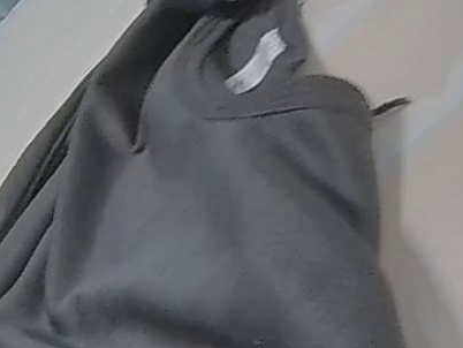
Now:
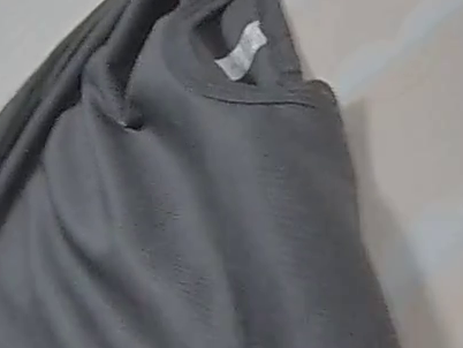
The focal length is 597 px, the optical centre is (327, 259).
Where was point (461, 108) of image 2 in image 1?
out of view
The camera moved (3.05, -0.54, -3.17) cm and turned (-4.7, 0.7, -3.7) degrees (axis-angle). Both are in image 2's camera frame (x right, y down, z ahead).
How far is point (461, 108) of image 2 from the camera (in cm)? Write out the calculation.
In image 1: out of view, so can't triangulate
Depth by eye ~ 15.2 cm
